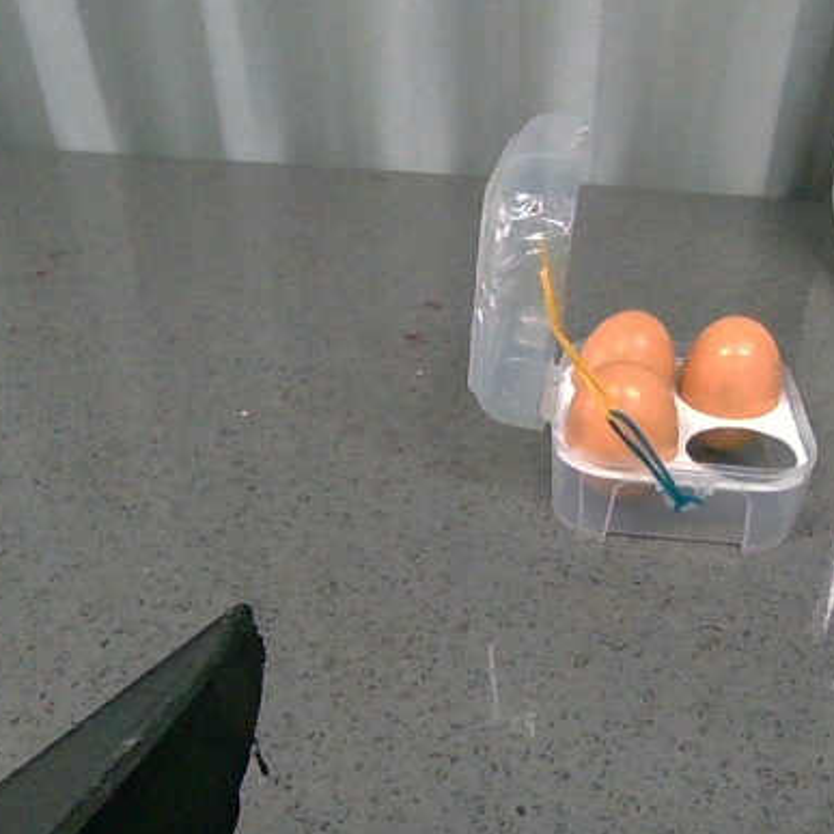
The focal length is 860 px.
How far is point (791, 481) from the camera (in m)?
0.318
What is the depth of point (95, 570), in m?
0.307
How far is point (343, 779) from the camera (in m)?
0.240
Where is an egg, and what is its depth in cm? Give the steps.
Pixel: (630, 335)
Edges: (590, 333), (672, 351)
Apparent size = √((672 − 590)² + (351 − 333)²) = 84 px
Physical size ≈ 3.5 cm
Depth = focal length × physical size ÷ apparent size = 860 × 3.5 ÷ 84 = 35.8 cm
